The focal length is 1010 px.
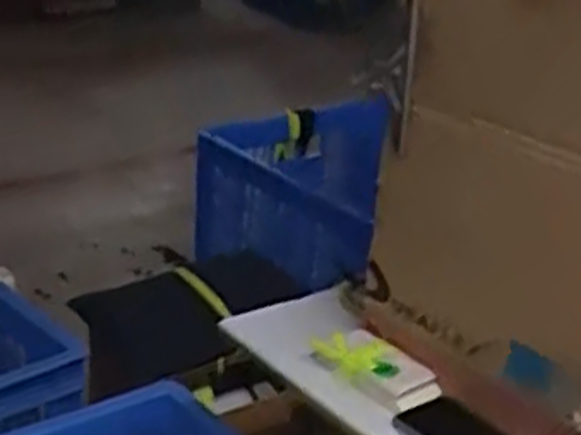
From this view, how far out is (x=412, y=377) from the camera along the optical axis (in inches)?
38.21

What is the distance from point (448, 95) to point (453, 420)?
0.303 metres

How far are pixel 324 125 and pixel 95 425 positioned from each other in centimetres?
124.2

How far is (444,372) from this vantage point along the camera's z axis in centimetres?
97.2

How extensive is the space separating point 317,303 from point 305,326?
0.147ft

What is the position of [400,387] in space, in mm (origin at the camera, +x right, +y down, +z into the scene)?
(105, 164, 967)

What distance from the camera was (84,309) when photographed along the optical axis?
164.0 cm

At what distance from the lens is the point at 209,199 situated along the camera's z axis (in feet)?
7.115

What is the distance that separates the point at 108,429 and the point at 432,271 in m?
0.479

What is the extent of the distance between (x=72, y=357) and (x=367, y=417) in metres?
0.536

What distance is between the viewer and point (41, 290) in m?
2.369

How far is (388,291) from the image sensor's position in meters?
1.009

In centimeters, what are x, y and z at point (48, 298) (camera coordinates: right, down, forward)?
(-58.0, 19.5, 240.0)

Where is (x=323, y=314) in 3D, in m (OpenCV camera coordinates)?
(0.034, 0.102, 1.055)

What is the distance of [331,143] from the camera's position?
2346mm

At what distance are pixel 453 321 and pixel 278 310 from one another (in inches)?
7.96

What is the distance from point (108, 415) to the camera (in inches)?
48.02

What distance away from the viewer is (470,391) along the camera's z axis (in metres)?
0.952
